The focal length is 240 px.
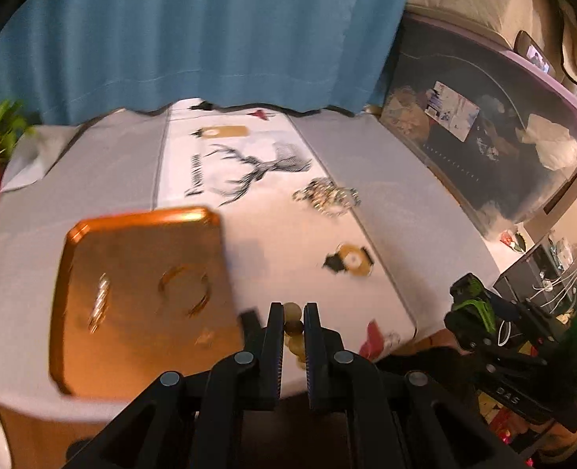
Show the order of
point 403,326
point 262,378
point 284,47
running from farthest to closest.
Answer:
point 284,47 > point 403,326 > point 262,378

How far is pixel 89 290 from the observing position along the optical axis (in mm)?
233

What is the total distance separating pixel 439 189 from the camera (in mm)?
547

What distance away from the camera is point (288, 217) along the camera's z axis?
1.234 feet

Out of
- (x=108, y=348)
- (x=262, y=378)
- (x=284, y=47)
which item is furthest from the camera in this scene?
(x=284, y=47)

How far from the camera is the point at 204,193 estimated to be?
14.80 inches

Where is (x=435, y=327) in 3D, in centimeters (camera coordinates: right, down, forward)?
(22.0, 13.6, 29.7)

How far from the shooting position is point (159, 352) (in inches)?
8.48

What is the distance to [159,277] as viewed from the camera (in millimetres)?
271

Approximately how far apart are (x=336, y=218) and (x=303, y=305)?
0.17 meters

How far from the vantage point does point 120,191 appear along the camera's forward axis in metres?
0.35

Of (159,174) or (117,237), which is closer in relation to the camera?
(117,237)

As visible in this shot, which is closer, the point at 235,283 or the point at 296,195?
the point at 235,283

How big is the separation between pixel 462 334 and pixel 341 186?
13.90 inches

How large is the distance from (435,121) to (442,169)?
139 millimetres

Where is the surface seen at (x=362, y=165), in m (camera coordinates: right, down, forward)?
(0.170, -0.159, 0.527)

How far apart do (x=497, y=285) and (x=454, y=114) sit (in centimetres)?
43.2

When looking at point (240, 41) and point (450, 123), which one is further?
point (450, 123)

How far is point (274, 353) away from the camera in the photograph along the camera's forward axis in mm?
76

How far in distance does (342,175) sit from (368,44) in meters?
0.45

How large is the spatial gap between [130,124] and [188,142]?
8.68 inches

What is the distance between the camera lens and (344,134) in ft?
2.04

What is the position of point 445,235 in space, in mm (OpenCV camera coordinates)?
(329, -3, 436)
